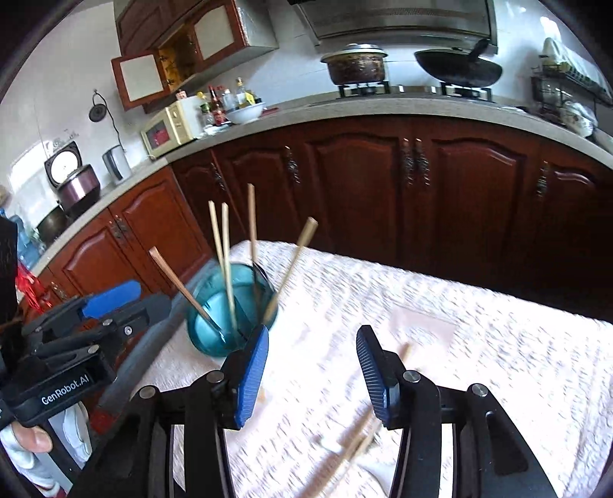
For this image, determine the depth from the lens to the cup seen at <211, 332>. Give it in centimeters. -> 28.8 centimeters
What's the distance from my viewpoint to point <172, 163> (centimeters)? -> 101.6 centimeters
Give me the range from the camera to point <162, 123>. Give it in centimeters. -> 103.9 centimeters
